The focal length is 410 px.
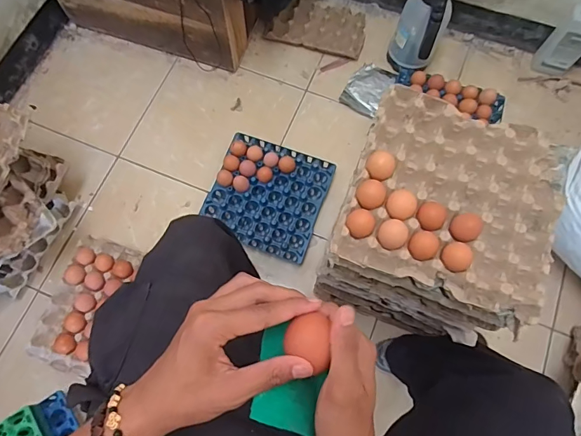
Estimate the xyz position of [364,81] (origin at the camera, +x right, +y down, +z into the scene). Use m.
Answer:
(0.223, -0.409, 1.247)

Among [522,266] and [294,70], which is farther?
[294,70]

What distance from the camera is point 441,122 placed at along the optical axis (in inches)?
26.18

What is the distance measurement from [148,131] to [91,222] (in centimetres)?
30.1

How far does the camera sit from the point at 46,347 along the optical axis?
0.903 meters

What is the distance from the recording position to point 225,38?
111.5 centimetres

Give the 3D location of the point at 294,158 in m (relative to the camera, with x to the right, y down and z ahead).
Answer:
(0.012, -0.160, 1.110)

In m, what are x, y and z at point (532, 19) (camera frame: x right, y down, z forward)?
(0.690, -0.566, 1.197)

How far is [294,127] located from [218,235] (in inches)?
26.89

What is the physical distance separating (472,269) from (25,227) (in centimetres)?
89.0

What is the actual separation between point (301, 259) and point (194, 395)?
0.756m

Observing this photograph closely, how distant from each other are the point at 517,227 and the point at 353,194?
0.239 meters

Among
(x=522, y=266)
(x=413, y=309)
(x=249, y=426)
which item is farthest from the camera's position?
(x=413, y=309)

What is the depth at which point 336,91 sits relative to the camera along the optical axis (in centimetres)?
124.1

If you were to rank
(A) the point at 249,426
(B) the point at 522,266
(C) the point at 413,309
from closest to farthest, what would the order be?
1. (A) the point at 249,426
2. (B) the point at 522,266
3. (C) the point at 413,309

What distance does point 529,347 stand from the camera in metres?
1.036

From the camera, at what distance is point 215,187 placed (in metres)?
1.080

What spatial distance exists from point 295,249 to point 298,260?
0.099ft

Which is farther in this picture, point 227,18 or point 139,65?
point 139,65

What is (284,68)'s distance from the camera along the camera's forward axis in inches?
49.80

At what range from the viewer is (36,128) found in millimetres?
1139

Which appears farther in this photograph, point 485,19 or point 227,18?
point 485,19

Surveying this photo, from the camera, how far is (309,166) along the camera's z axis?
43.71 inches
